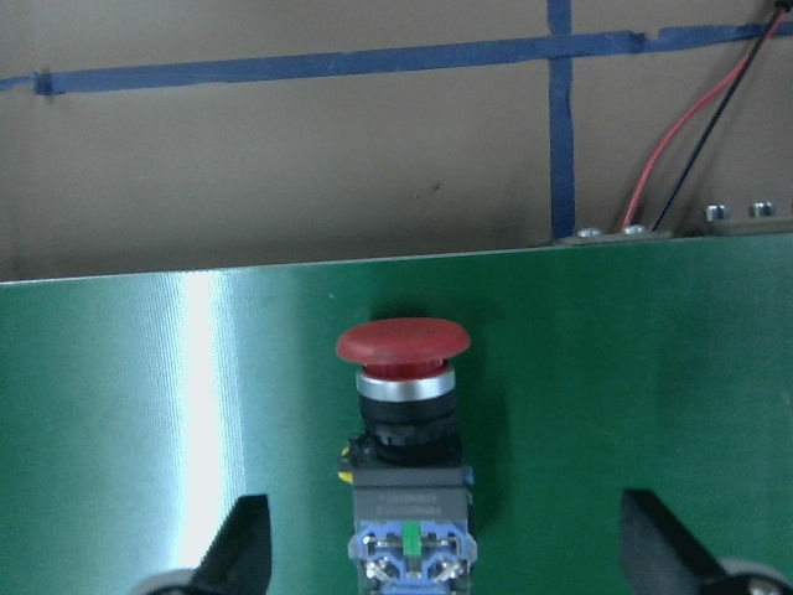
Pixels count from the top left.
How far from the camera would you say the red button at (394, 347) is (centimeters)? 17.0
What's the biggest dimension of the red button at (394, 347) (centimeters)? 4.0
